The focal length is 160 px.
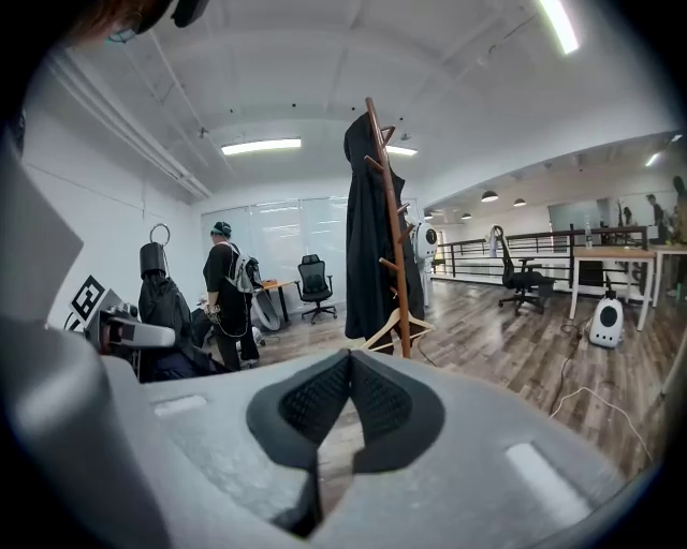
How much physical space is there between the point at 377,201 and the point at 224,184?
393.8 cm

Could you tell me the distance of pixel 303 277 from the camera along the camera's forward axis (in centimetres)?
301.9

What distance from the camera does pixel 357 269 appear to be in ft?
2.083

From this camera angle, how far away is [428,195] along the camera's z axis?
4.105 metres

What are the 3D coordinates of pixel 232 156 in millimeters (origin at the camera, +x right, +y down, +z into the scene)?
(-2240, -2300, 2420)

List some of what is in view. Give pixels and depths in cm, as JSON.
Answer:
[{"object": "coat stand", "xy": [397, 257], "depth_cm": 60.5}]

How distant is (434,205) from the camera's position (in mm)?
4155

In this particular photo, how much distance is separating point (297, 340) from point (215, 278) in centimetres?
139.0

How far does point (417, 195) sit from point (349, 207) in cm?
456.0

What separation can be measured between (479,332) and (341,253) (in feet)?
9.669

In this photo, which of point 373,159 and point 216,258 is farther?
point 216,258

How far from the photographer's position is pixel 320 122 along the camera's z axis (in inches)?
91.80

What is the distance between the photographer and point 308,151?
10.175 feet

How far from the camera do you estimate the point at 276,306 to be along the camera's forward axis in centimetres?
300.5

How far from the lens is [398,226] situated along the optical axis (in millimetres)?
591

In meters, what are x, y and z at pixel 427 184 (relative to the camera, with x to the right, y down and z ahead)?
(2.337, -2.474, 4.007)

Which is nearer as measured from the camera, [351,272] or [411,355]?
[351,272]

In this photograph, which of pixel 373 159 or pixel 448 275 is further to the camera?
pixel 448 275
